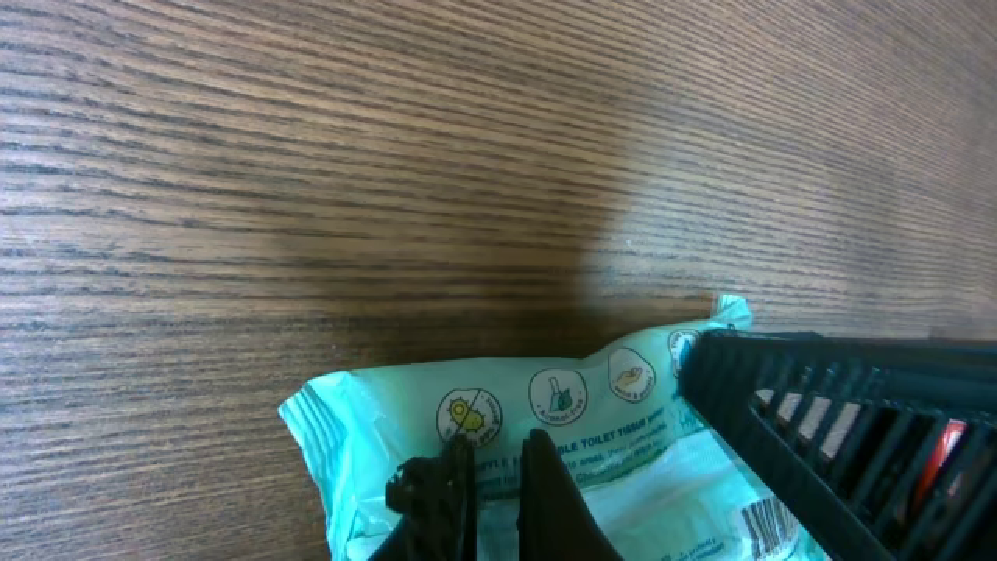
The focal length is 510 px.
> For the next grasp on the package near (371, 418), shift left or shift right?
Aligning the TCP with the package near (371, 418) requires a shift to the left.
